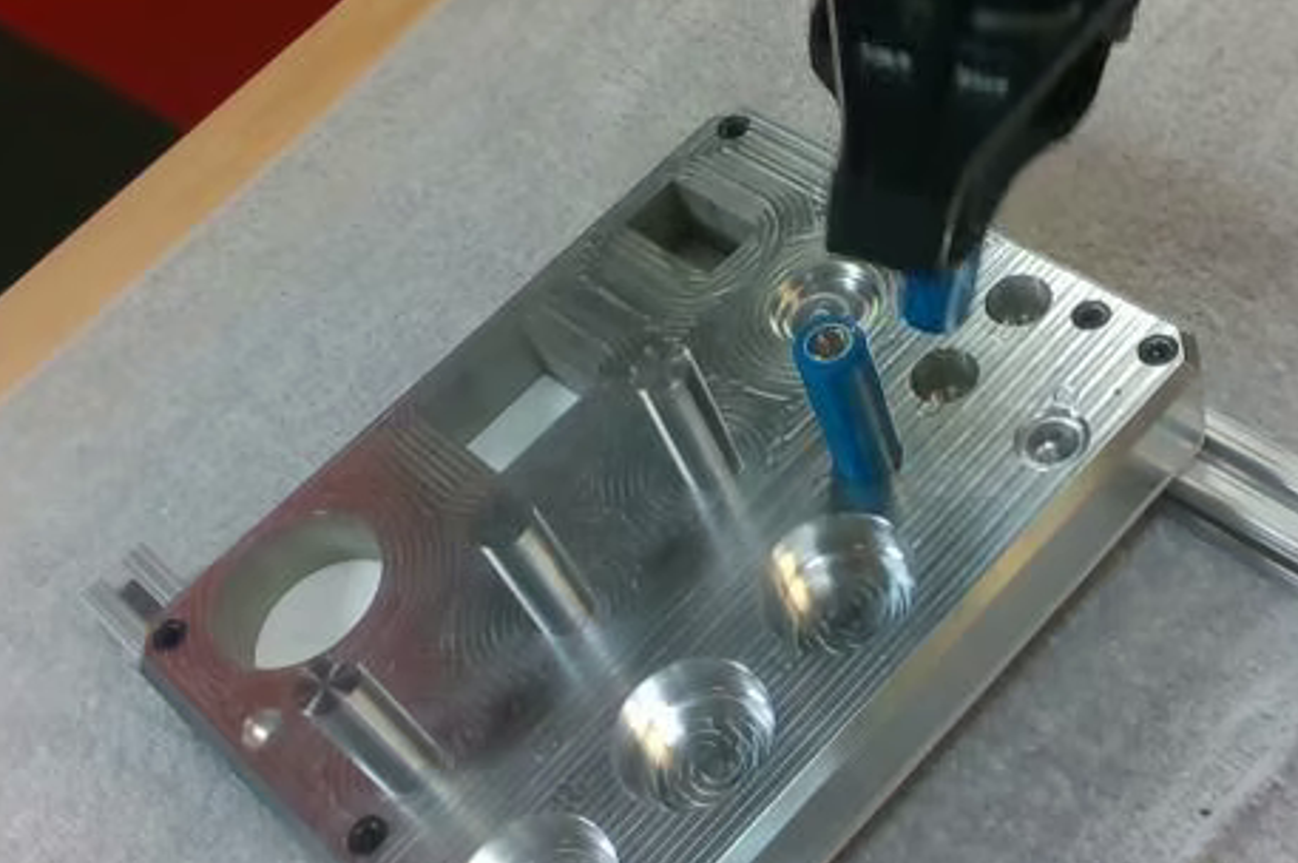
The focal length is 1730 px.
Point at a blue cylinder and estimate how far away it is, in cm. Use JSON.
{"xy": [833, 364], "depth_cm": 39.5}
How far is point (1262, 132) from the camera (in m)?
0.54
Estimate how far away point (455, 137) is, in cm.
62.4
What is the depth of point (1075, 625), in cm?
45.2
